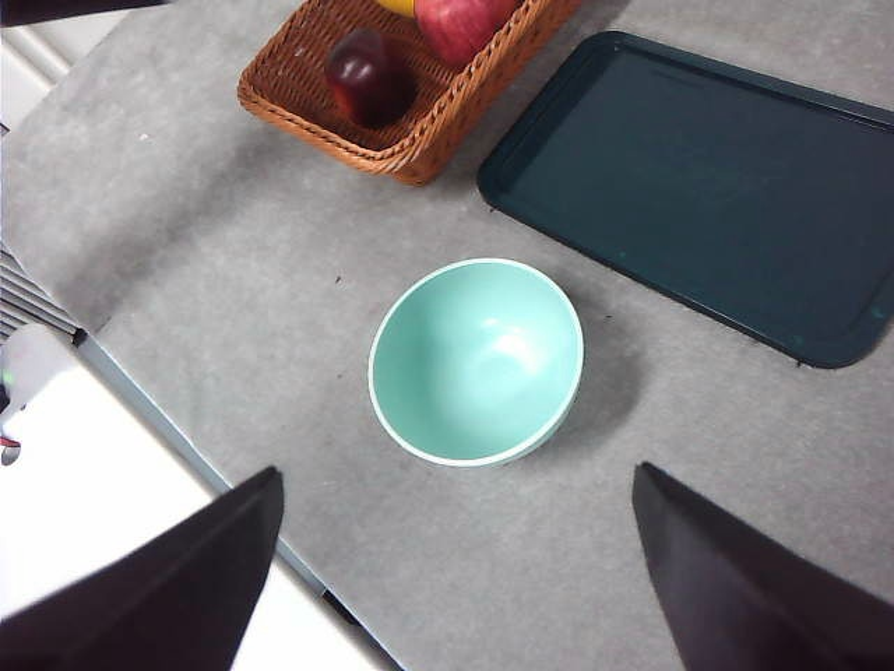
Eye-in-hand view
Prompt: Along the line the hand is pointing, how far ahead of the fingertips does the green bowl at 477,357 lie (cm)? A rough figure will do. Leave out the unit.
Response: 26

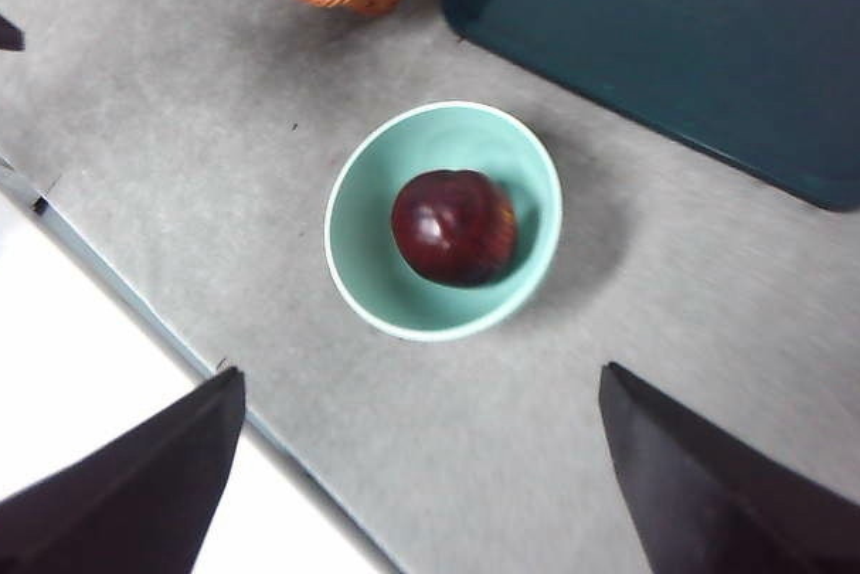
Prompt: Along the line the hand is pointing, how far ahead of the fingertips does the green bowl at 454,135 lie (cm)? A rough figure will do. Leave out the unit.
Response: 23

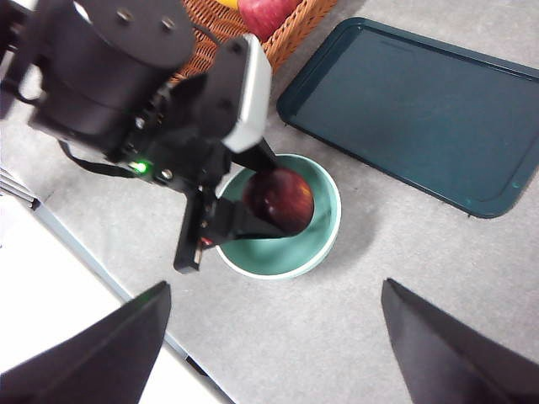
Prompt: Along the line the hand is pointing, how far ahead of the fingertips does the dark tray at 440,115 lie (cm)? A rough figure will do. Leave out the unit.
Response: 29

